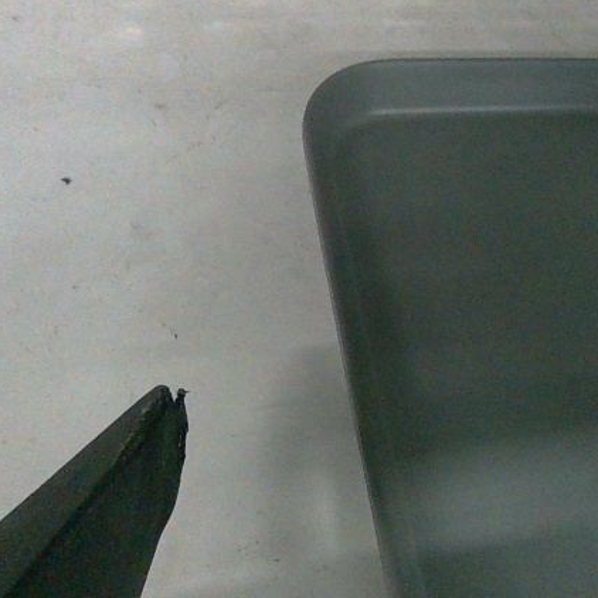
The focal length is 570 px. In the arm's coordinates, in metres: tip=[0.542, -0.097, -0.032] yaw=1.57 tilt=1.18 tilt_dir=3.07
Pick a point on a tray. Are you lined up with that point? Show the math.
Tray: at (550, 230)
Going straight down, the gripper lands at: (378, 455)
Gap right in the image ≈ 0.056 m
Gap up in the image ≈ 0.070 m
Image right, in the arm's axes = (cos(yaw), sin(yaw)) = (cos(1.57), sin(1.57)) = (0.001, 1.000)
Image up, in the arm's axes = (-sin(yaw), cos(yaw)) = (-1.000, 0.001)
Move = gap right × image right + gap up × image up = 0.056 × (0.001, 1.000) + 0.070 × (-1.000, 0.001) = (-0.070, 0.056) m
New position = tip + move = (0.542, -0.097) + (-0.070, 0.056) = (0.472, -0.041) m
Distance to move = √((-0.070)² + 0.056²) = 0.090 m
Lined up (within 0.02 m)? 0.090 ≥ 0.02, so no
